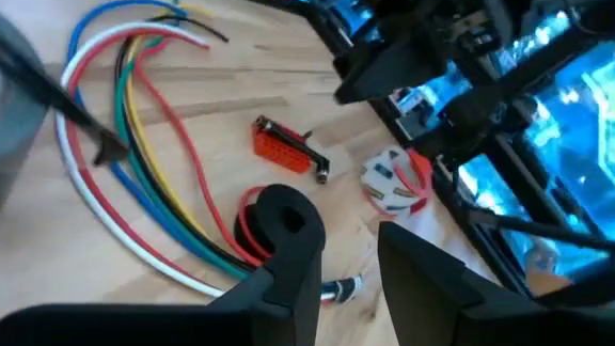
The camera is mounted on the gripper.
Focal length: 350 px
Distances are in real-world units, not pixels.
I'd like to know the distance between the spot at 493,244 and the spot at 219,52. about 0.601 metres
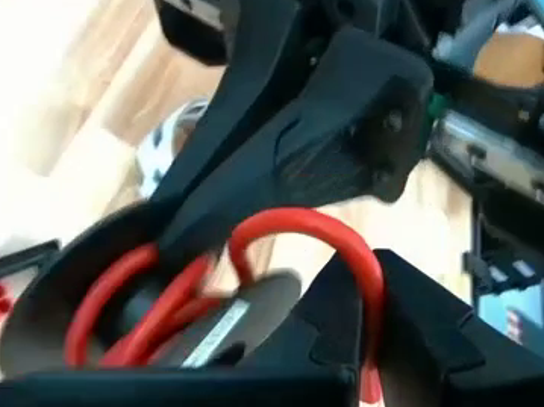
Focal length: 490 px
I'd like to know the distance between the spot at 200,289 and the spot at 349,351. about 0.067 metres
